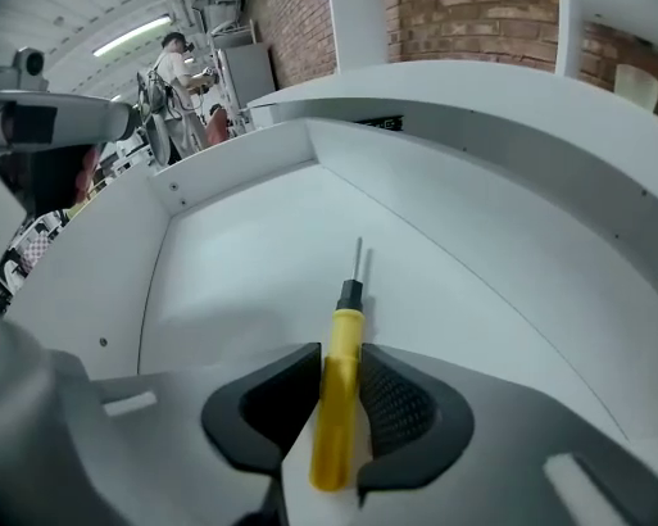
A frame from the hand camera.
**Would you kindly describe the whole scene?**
A gripper with dark jaws is positioned around a yellow-handled screwdriver in a white, walled tray or bin. In the background, a person stands near some equipment in a room with brick walls and a bright ceiling light.

**I'd like the distance from the camera to the spot at 231,254.**
Close to 0.199 meters.

**How far is the point at 323,163 from me, looking through this camera?**
0.313 meters from the camera.

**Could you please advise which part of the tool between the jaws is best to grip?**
Its yellow handle.

**Guess how far the screwdriver at 341,382 is from the lens.**
Close to 0.099 meters.

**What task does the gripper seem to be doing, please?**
Grasping or releasing a hand tool.

